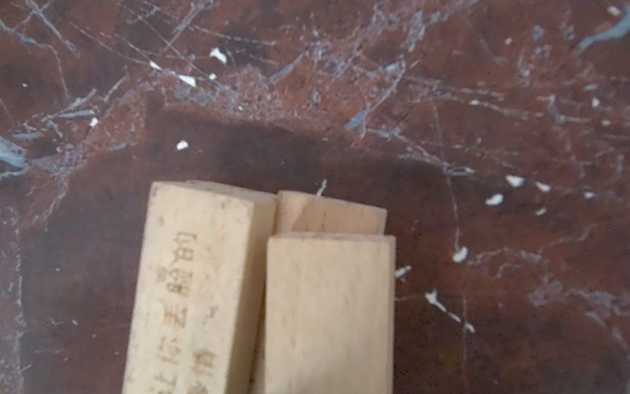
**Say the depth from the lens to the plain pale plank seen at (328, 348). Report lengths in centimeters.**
8.4 centimetres.

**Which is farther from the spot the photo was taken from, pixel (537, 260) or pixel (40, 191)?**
Pixel (40, 191).

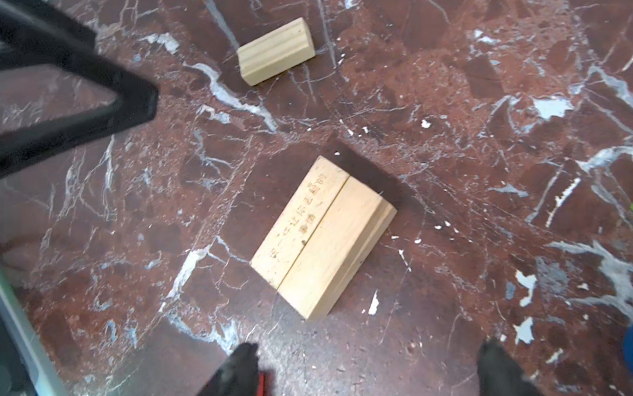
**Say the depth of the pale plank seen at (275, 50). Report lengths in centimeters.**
28.2 centimetres.

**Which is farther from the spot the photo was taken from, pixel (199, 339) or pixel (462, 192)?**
Pixel (199, 339).

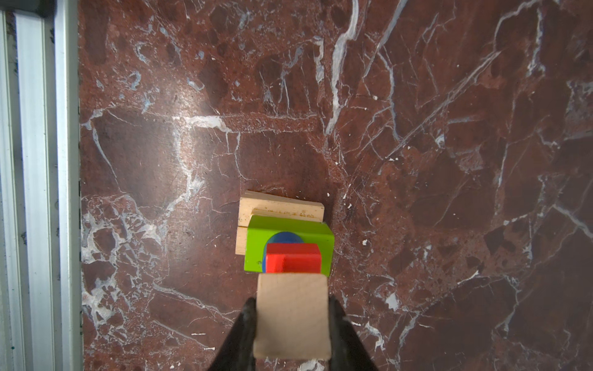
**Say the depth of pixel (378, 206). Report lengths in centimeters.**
22.0 centimetres.

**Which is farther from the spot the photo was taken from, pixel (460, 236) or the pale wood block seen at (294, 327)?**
Pixel (460, 236).

